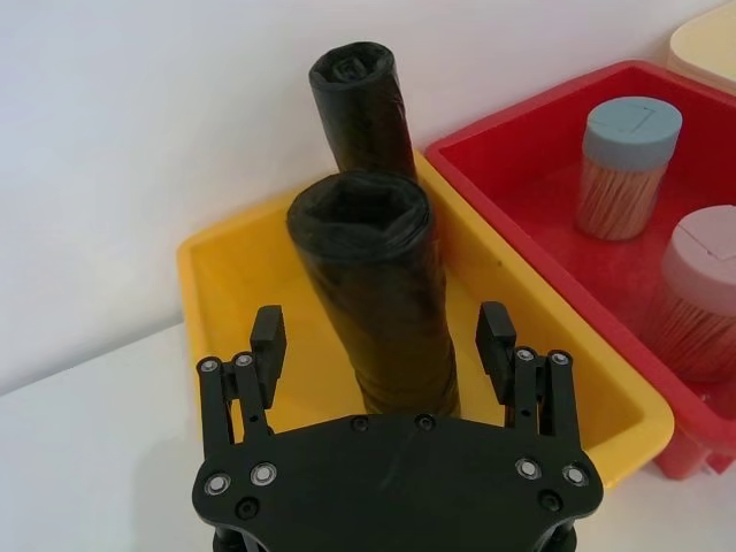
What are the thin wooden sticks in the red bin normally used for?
Picking food from between teeth
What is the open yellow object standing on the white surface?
It is a yellow plastic bin.
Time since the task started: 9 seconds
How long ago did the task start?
9 seconds ago
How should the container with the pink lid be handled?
Keep it upright and grip it by its sides so the contents don't spill.
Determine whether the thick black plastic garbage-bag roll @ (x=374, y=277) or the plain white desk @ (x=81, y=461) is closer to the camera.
The thick black plastic garbage-bag roll is the nearer one.
